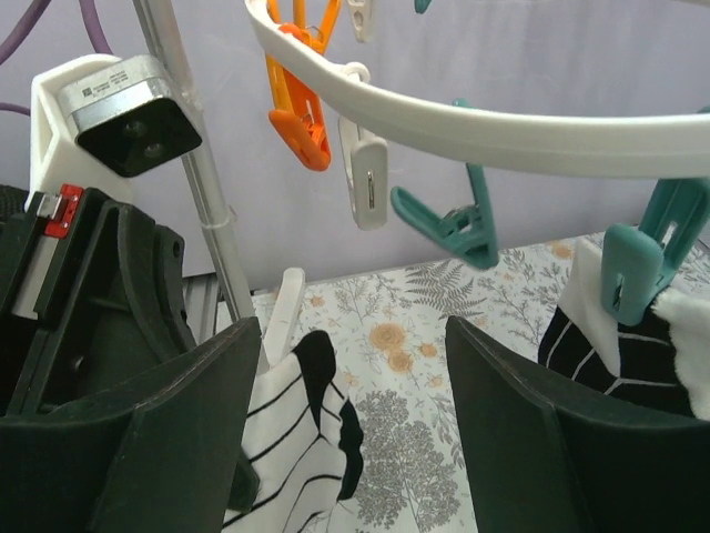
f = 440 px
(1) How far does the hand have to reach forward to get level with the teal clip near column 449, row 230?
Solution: Still 29 mm.
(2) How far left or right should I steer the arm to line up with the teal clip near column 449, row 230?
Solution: About 35 mm right, I think.
